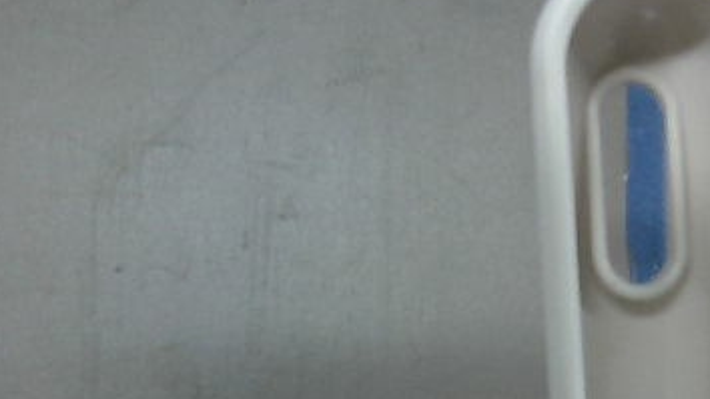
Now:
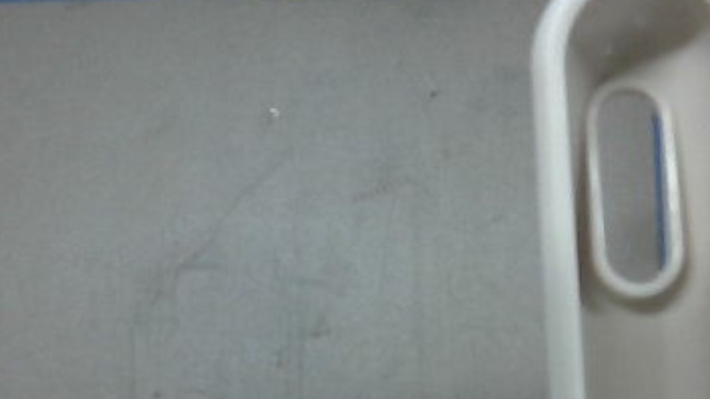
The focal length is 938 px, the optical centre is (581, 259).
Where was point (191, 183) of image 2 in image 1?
[160, 59]
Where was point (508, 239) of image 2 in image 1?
[479, 135]
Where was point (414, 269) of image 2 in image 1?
[384, 159]
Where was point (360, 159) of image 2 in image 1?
[334, 46]
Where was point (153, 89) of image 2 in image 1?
out of view
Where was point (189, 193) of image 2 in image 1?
[158, 69]
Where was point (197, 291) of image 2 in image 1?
[163, 168]
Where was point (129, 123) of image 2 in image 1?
out of view
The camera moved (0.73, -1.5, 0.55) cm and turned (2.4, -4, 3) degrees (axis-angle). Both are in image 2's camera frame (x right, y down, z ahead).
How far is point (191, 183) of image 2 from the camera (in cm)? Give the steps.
Match in image 1: (160, 59)
Lens distortion: small
Without the rotation = (160, 59) rotated by (-2.4, 4, -3) degrees = (231, 125)
Parallax in y = 125 - 183 = -58 px
Pixels from centre = 125 - 259 = -134 px
Depth = (focal length × move down - pixels from centre × move ahead) / parallax = (938 × (-1.5) - (-134) × 0.55) / (-58) = (-1407 - (-73.7)) / (-58) = -1333.3 / (-58) = 23.0 cm
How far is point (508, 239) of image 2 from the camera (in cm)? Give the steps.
Match in image 1: (479, 135)
Lens distortion: small
Without the rotation = (479, 135) rotated by (-2.4, 4, -3) degrees = (540, 179)
Parallax in y = 179 - 239 = -60 px
Pixels from centre = 179 - 259 = -80 px
Depth = (focal length × move down - pixels from centre × move ahead) / parallax = (938 × (-1.5) - (-80) × 0.55) / (-60) = (-1407 - (-44)) / (-60) = -1363 / (-60) = 22.7 cm
